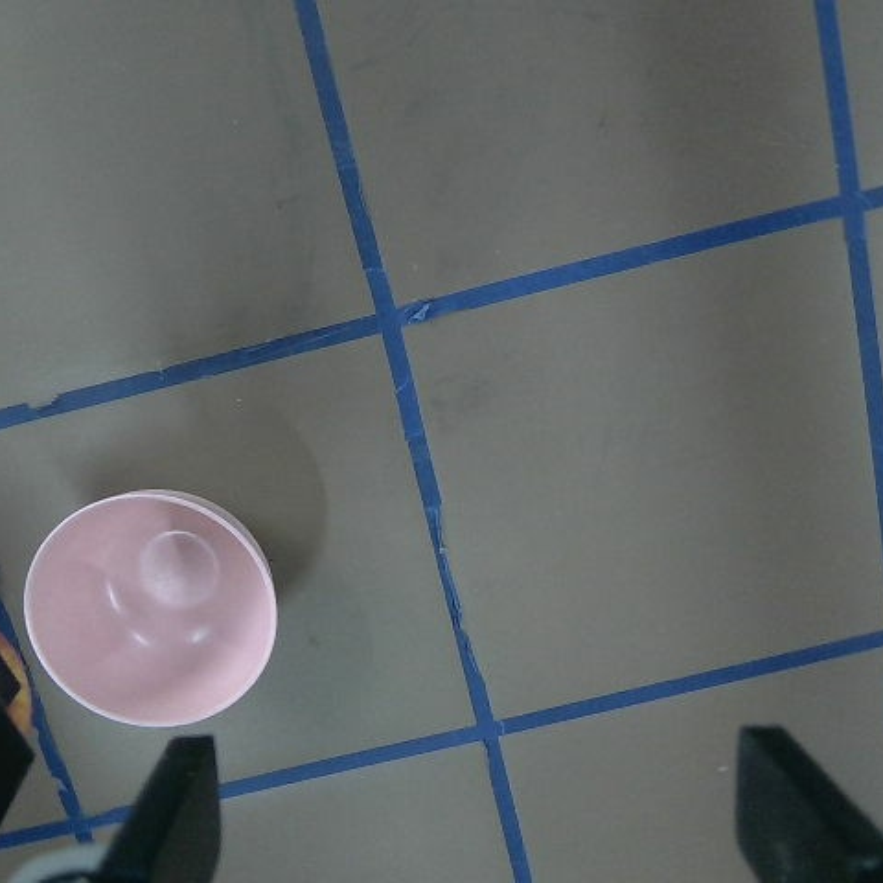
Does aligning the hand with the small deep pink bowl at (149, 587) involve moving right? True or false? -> False.
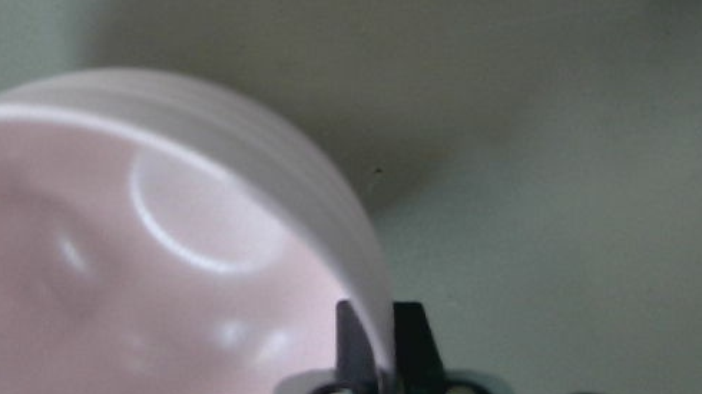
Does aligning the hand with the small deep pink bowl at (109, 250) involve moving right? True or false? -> False.
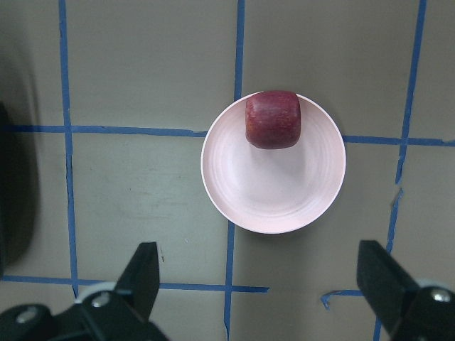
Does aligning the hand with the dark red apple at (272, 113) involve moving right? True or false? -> True.
